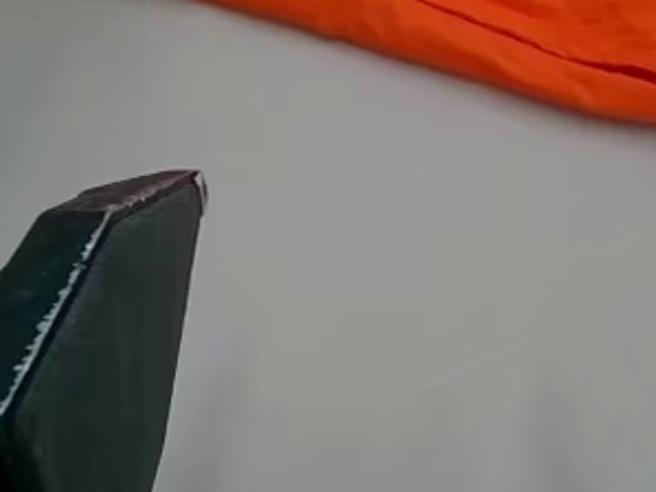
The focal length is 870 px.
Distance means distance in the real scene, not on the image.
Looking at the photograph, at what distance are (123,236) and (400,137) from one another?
0.573ft

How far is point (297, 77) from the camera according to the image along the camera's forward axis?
247 millimetres

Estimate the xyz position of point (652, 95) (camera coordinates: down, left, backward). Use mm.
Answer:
(-45, -97, -248)

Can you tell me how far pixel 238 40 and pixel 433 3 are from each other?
5.8cm

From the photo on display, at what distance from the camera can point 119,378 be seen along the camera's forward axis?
2.97 inches

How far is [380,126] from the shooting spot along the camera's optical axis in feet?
0.804

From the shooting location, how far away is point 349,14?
0.799 ft

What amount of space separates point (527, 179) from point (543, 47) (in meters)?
0.040

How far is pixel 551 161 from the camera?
0.824ft

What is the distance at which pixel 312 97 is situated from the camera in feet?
0.804

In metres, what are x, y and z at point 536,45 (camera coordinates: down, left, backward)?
(-0.060, -0.062, -0.249)

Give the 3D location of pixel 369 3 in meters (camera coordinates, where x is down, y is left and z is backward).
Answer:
(-0.069, -0.012, -0.242)

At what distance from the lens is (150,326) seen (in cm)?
8.4

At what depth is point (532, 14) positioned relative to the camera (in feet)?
0.834

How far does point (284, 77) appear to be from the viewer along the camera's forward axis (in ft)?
0.807

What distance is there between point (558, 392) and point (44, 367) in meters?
0.166
